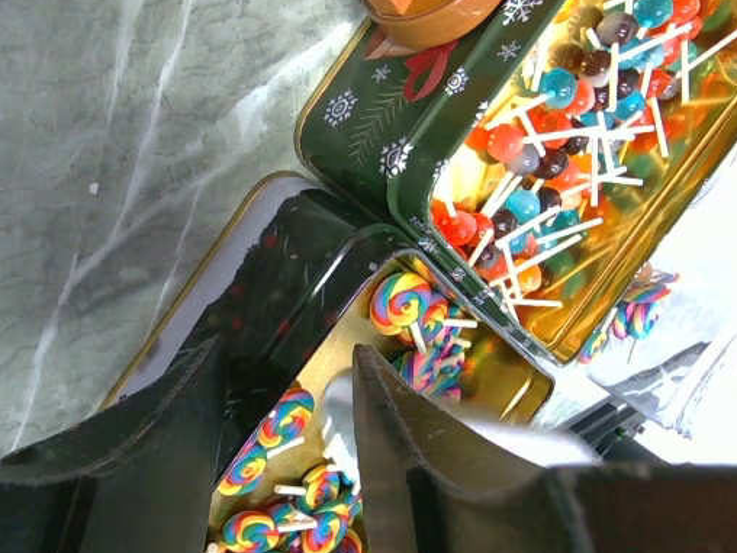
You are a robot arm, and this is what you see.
[request] Is the rainbow lollipop at [402, 296] less than 10 cm from where the fingers end?
[A] Yes [B] No
[reply] [A] Yes
